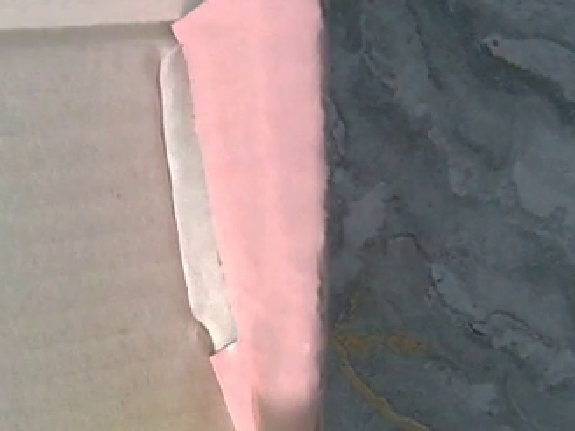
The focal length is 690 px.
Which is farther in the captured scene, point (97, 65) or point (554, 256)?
point (554, 256)

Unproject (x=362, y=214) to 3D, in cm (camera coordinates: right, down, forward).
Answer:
(1.1, 0.0, 10.1)

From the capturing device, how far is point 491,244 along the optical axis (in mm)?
108

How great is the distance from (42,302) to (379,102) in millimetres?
54

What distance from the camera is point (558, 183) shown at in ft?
0.367

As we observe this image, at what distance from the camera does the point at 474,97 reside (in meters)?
0.106

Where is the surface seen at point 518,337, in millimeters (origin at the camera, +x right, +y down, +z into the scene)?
(38, 20, 111)

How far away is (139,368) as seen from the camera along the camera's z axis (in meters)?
0.089

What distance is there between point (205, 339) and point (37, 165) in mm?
31

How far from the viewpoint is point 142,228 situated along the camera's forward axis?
88mm

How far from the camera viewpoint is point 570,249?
0.113m

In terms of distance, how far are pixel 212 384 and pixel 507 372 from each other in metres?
0.050

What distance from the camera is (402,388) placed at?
4.12 inches

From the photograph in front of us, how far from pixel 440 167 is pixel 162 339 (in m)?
0.049

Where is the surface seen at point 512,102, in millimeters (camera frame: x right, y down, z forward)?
(35, -18, 109)

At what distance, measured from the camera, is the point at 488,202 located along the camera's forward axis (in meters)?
0.108

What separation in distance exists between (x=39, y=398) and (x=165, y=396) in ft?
0.053

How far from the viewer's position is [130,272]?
8.8 cm

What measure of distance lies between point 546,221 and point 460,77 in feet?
0.091

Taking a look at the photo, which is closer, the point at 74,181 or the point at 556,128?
the point at 74,181
